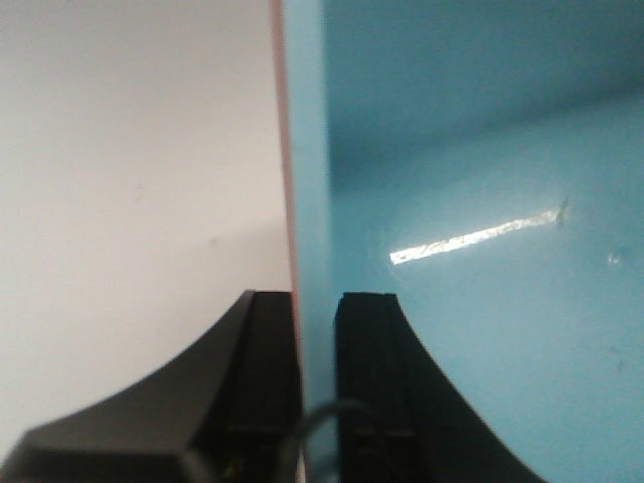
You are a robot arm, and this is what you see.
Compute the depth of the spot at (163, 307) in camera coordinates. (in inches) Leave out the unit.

10.6

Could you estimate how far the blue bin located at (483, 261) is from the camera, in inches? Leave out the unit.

7.7

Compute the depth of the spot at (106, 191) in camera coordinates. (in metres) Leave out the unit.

0.270

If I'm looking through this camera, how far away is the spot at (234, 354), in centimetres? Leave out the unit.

8.6

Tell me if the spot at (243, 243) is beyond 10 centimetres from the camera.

Yes

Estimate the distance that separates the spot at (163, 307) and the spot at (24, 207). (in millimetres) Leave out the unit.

89

